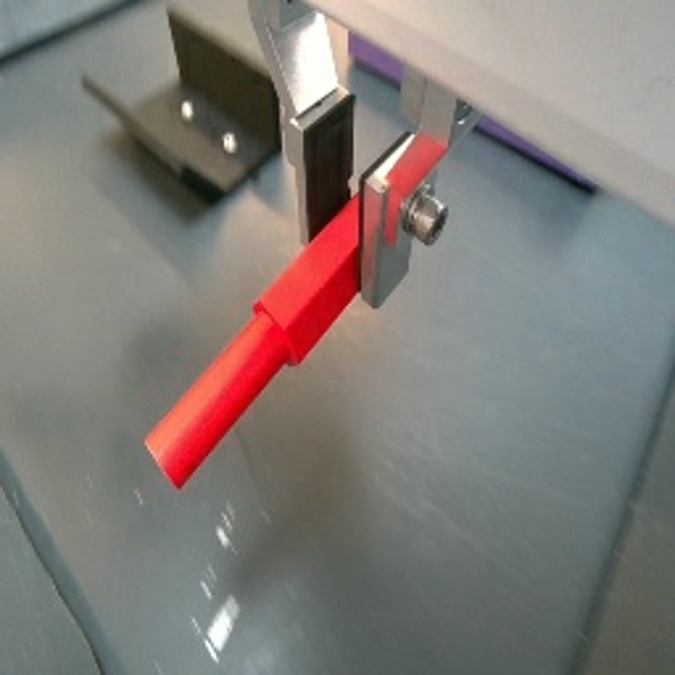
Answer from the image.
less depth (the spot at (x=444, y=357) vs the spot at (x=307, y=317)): the spot at (x=307, y=317)
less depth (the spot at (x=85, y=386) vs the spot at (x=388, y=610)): the spot at (x=388, y=610)
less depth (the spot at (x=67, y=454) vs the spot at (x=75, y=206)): the spot at (x=67, y=454)
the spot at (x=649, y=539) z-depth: 172 mm
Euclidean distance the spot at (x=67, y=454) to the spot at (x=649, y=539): 269 mm
